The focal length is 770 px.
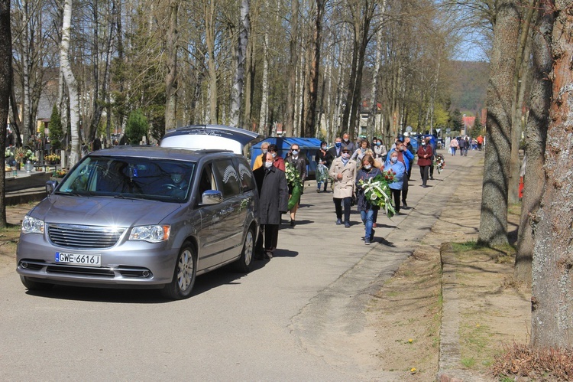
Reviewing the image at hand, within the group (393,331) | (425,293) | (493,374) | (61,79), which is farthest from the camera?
(61,79)

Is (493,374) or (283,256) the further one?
(283,256)

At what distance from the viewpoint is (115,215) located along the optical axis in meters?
8.75

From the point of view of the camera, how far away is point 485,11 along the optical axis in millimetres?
30406

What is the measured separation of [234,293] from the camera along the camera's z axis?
9938 mm

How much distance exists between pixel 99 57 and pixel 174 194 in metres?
52.8

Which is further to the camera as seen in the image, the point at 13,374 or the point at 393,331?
the point at 393,331

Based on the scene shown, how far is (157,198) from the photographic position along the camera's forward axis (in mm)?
9484

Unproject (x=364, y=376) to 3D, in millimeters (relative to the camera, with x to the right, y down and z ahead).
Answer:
(683, 1612, 6703)

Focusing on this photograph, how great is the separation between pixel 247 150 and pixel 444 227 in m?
11.6

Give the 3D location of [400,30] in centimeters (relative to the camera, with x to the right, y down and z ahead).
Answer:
(654, -919, 4406)

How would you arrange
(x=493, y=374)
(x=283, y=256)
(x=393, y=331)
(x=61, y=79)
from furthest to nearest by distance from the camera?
1. (x=61, y=79)
2. (x=283, y=256)
3. (x=393, y=331)
4. (x=493, y=374)

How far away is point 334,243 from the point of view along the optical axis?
50.2 ft

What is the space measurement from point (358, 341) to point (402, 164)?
41.1 feet

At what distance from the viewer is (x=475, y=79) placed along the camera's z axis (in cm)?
5000

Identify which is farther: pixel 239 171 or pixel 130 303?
pixel 239 171

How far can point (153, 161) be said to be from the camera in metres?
10.1

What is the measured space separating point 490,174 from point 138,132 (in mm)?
35579

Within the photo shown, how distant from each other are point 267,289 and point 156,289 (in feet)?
4.96

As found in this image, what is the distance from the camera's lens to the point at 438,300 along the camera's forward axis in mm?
9414

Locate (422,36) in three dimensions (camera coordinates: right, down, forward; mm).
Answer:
(6816, -7713, 38438)

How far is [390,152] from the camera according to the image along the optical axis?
21.6 m

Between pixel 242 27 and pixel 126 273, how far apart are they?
57.8ft
